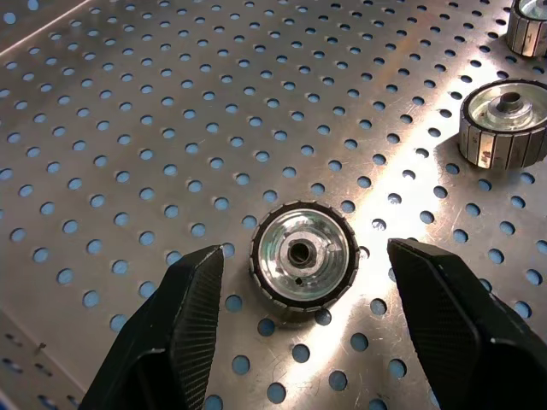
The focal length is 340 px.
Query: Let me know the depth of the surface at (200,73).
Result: The surface at (200,73) appears at a camera distance of 7.7 inches.
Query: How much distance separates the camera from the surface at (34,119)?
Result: Relative to the camera, the surface at (34,119) sits at a depth of 7.2 inches.
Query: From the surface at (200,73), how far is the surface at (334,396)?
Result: The surface at (200,73) and the surface at (334,396) sit about 7.0 inches from each other.
